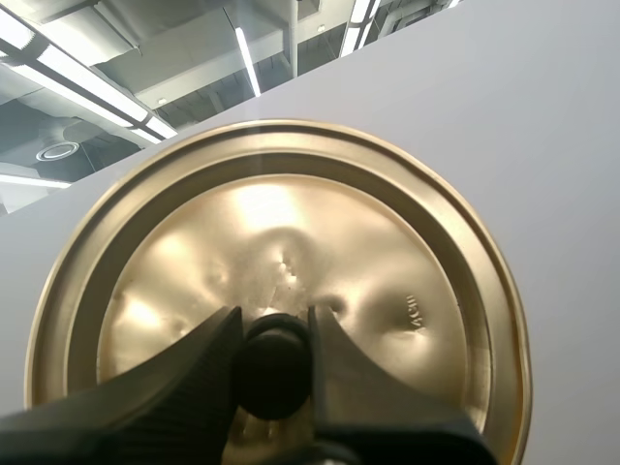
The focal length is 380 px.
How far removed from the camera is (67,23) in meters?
1.64

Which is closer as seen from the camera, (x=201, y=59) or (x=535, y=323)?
(x=535, y=323)

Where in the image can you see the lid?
(387, 243)

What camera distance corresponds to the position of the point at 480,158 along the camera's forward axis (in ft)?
0.97

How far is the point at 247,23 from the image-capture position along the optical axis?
2.19 metres

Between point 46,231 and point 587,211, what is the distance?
423mm

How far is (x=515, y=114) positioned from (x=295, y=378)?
0.29 m

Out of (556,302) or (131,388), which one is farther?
(556,302)

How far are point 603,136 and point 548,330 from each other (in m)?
0.16

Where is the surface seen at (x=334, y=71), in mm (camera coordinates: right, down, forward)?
(17, -135, 326)

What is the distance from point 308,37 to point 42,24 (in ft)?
4.54

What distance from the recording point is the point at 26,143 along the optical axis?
1.98 m

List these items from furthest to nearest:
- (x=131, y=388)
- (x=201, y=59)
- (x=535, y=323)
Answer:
(x=201, y=59)
(x=535, y=323)
(x=131, y=388)

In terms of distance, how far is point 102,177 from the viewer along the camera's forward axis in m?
0.32

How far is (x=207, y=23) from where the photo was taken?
206.6 centimetres

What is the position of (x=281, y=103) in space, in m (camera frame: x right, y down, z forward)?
(-0.028, -0.103, 0.315)

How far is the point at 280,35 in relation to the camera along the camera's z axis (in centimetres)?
234.3

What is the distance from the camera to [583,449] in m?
0.23
